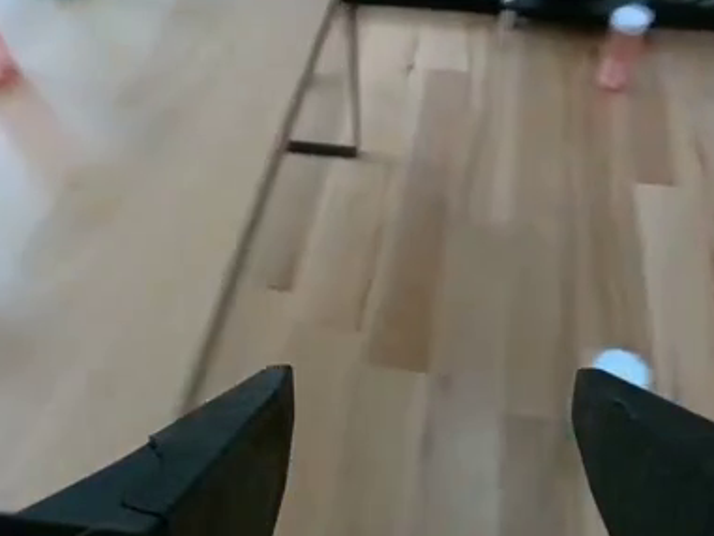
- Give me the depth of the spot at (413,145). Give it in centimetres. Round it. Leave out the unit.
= 47
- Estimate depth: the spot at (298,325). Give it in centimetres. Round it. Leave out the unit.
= 37
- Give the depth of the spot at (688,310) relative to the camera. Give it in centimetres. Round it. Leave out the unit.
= 37
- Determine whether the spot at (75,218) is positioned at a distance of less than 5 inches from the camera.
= no
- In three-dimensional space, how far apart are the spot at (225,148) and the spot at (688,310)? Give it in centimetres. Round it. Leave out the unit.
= 29
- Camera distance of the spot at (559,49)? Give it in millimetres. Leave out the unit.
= 527
